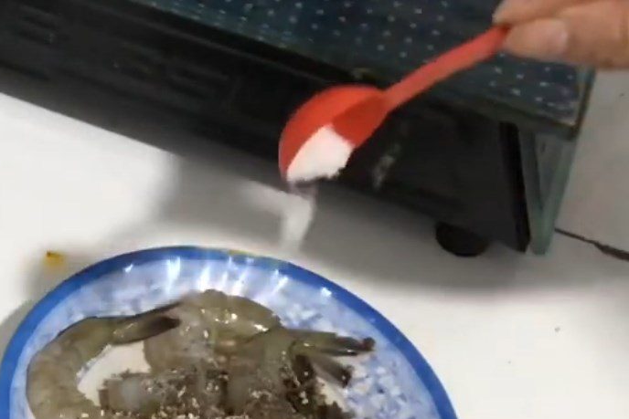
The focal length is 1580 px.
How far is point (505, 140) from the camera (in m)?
0.70
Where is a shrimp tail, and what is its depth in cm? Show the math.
Location: (332, 342)
Opposite edges: (293, 337), (373, 348)
Apparent size = √((373 - 293)² + (348 - 337)²) = 81 px
Real size ≈ 3.7 cm
Depth = focal length × real size / apparent size = 1580 × 3.7 / 81 = 72.2 cm
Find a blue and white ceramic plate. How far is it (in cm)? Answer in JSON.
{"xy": [376, 404], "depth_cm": 72.8}
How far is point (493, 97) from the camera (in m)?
0.68
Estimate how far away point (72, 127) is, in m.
0.83
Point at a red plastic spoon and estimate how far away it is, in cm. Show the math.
Location: (365, 112)
Opposite edges: (279, 162), (506, 28)
Apparent size = √((506 - 279)² + (162 - 28)²) = 264 px
Real size ≈ 10.8 cm
Depth = focal length × real size / apparent size = 1580 × 10.8 / 264 = 64.6 cm
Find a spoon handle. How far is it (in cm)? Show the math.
Location: (445, 67)
Opposite edges: (384, 101), (507, 31)
Apparent size = √((507 - 384)² + (101 - 31)²) = 142 px
Real size ≈ 5.3 cm
Depth = focal length × real size / apparent size = 1580 × 5.3 / 142 = 59.0 cm
